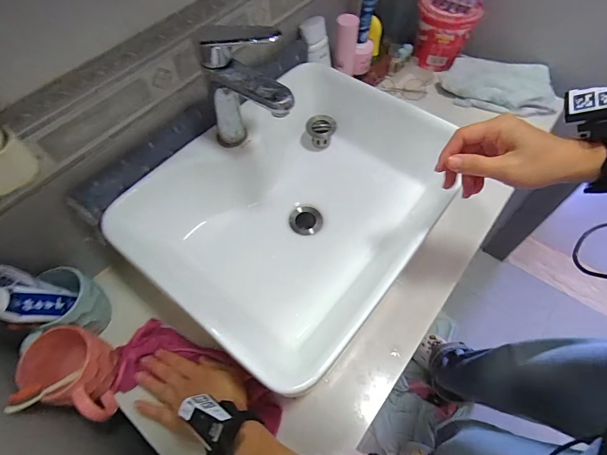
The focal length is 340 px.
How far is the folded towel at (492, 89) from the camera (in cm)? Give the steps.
Edge pixels: (438, 85), (561, 99)
Real span ≈ 27.9 cm
Span in pixels = √((561 − 438)² + (99 − 85)²) = 124 px
Distance from the camera = focal length × real span / span in pixels = 340 × 27.9 / 124 = 76.5 cm
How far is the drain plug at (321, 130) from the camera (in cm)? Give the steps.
Edge pixels: (321, 114), (321, 149)
Real span ≈ 6.6 cm
Span in pixels = 149 − 114 = 35 px
Distance from the camera = focal length × real span / span in pixels = 340 × 6.6 / 35 = 64.1 cm
